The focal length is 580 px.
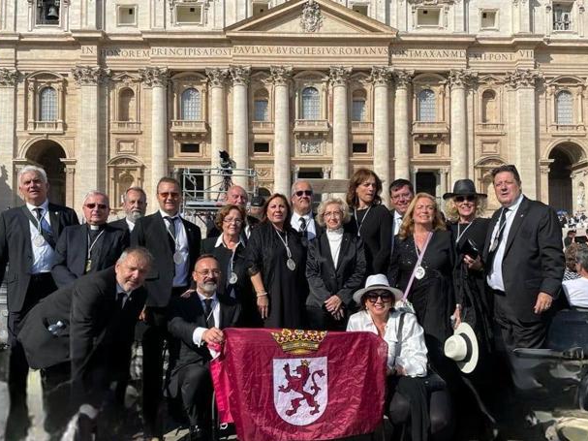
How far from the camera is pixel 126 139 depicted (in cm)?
3729

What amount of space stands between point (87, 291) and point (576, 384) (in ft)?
13.8

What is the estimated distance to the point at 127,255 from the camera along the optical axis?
4.88 metres

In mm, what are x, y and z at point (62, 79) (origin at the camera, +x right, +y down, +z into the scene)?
(-14778, -8965, 37155)

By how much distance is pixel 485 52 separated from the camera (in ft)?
124

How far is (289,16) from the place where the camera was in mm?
36811

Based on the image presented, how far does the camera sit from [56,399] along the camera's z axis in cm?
468

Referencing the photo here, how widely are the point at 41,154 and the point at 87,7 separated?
10325 millimetres

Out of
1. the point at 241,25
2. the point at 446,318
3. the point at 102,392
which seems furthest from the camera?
the point at 241,25

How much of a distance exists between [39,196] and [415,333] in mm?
4154

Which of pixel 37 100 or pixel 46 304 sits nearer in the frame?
pixel 46 304

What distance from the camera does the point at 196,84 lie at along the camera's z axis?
3734 cm

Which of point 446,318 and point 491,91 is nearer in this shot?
point 446,318

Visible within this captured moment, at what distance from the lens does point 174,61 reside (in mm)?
36640

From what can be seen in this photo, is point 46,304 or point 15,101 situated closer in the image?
point 46,304

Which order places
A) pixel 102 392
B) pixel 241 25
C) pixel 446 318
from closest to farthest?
pixel 102 392, pixel 446 318, pixel 241 25

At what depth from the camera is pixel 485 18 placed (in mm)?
38576

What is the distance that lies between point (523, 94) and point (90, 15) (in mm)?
27896

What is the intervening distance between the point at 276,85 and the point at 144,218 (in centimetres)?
3121

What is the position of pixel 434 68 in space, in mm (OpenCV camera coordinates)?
(8925, -9666, 37255)

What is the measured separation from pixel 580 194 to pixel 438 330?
37.7 m

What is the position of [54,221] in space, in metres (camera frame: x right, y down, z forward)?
(-2.63, 0.01, 6.39)

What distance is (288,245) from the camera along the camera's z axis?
6258 mm
